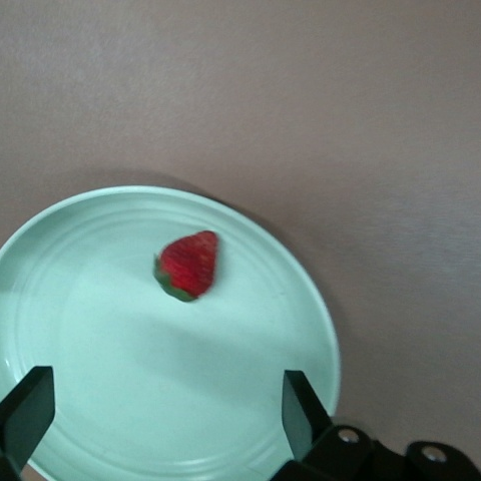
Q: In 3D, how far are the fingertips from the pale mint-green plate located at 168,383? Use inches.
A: 2.8 in
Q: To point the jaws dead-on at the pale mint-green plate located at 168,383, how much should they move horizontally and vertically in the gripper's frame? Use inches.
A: 0.2 in left, then 1.1 in down
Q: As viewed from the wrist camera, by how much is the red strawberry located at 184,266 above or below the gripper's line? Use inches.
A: 1.9 in up
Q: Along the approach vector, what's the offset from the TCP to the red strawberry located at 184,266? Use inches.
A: 1.2 in
